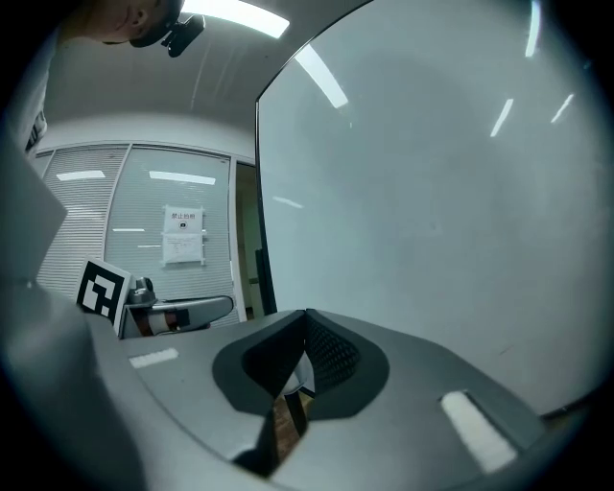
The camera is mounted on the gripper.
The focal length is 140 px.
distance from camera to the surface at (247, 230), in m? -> 1.389 meters
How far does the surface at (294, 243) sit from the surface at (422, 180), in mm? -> 199 millimeters
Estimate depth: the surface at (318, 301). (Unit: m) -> 0.210 meters
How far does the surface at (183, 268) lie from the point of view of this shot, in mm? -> 911 millimeters
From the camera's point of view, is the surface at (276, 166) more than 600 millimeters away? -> no
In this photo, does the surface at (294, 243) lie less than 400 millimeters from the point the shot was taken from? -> yes
